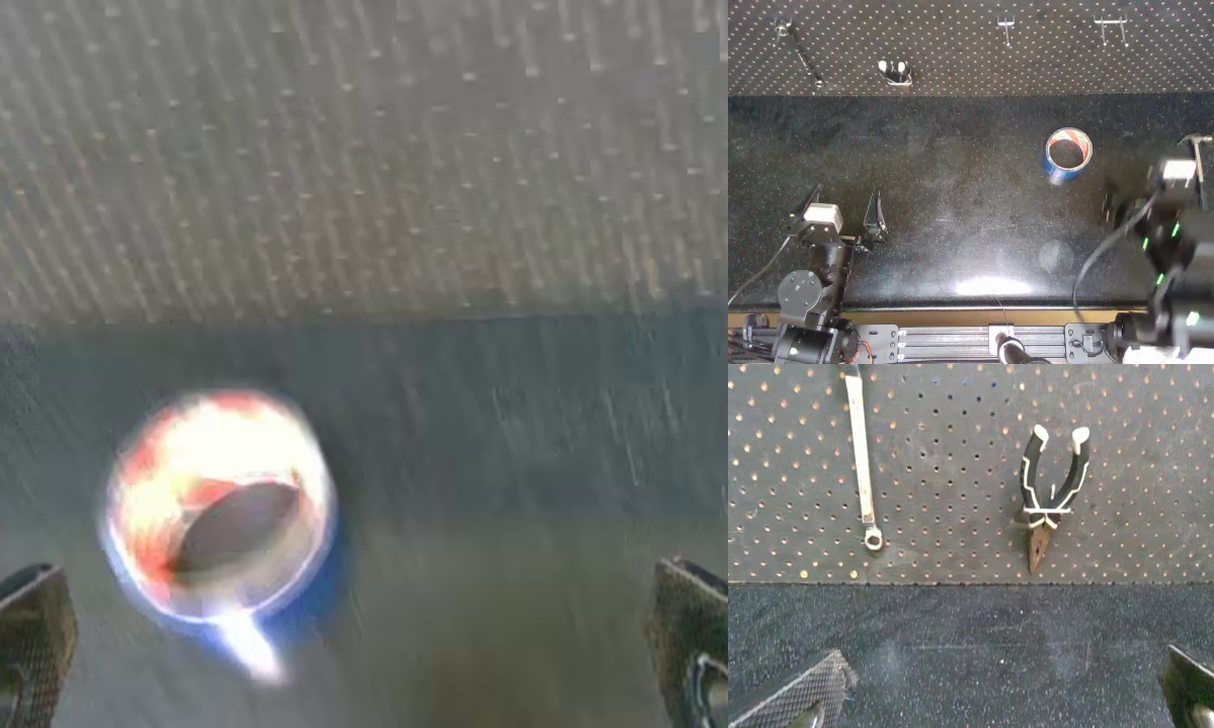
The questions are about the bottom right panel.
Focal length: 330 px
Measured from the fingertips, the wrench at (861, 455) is 26.5 centimetres away.
